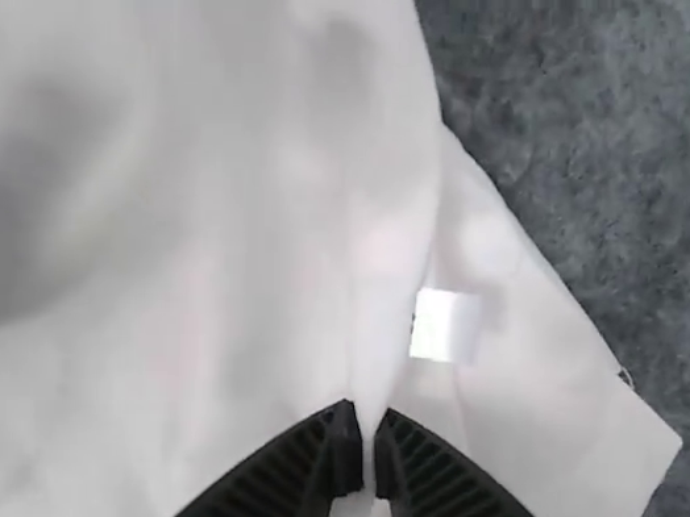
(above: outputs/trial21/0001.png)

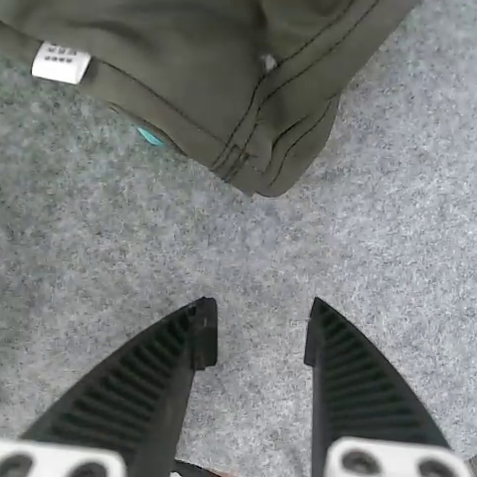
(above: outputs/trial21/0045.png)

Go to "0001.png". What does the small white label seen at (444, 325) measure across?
16 millimetres
